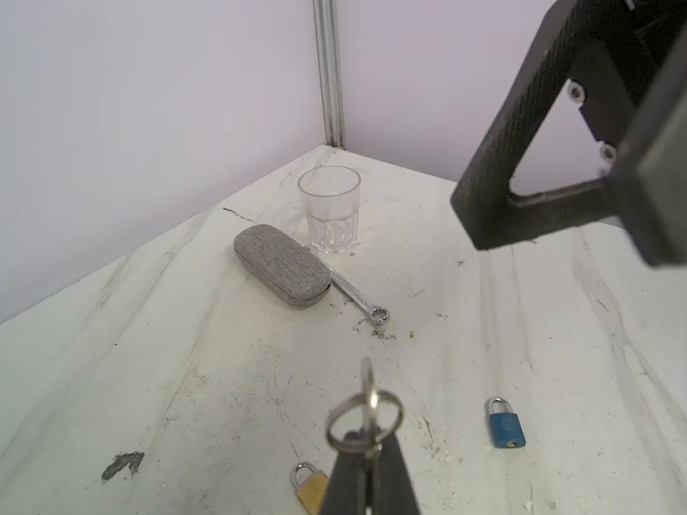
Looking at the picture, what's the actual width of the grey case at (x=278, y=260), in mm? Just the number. 62
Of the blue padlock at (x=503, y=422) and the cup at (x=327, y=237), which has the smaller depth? blue padlock
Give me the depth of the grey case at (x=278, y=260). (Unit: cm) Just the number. 51
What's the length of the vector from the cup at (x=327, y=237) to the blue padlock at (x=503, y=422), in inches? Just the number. 12
